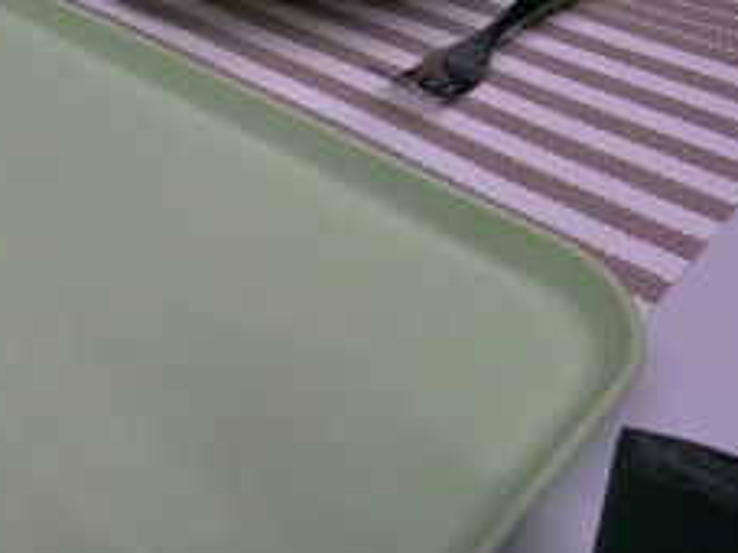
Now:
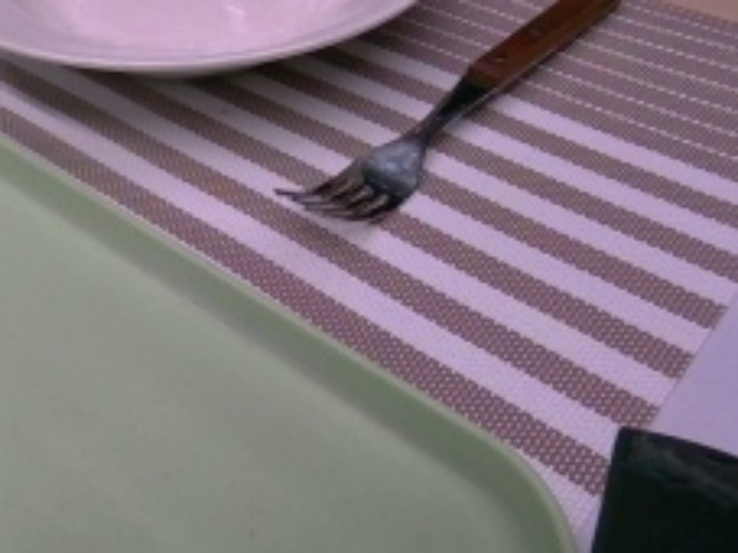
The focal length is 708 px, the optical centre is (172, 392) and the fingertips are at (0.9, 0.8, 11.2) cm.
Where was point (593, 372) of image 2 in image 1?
[645, 215]
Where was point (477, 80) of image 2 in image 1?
out of view
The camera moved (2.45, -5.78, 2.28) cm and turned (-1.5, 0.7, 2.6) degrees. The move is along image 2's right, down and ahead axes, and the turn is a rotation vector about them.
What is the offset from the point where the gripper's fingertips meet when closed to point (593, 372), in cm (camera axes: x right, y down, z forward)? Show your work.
Match in image 1: (645, 215)
Lens distortion: small
Corrected for the turn = (645, 215) rotated by (1.5, -0.7, -2.6) degrees = (627, 176)
Parallax in y = 176 - 372 = -196 px
Pixels from centre = 176 - 392 = -216 px
Depth = (focal length * move down - pixels from centre * move ahead) / parallax = (708 * (-5.78) - (-216) * 2.28) / (-196) = (-4092.24 - (-492.48)) / (-196) = -3599.76 / (-196) = 18.4 cm
Right of the camera = (x - centre x) * depth / focal length = (593 - 172) * 18.4 / 708 = 10.9 cm
Down from the camera = (y - centre y) * depth / focal length = (372 - 392) * 18.4 / 708 = -0.5 cm
From the fingertips = (right, down, depth) - fingertips = (10.9, -0.5, 18.4) - (0.9, 0.8, 11.2) = (10.0, -1.3, 7.2) cm
Is that point where the fingertips would close? no
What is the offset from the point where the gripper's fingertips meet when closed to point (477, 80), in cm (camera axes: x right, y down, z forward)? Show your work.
Match in image 1: out of view, so can't triangulate
Depth: about 24.6 cm
Right of the camera: about 10.7 cm
Down from the camera: about -11.0 cm
From the fingertips = (right, down, depth) - fingertips = (10.7, -11.0, 24.6) - (0.9, 0.8, 11.2) = (9.8, -11.8, 13.4) cm
Is that point where the fingertips would close? no
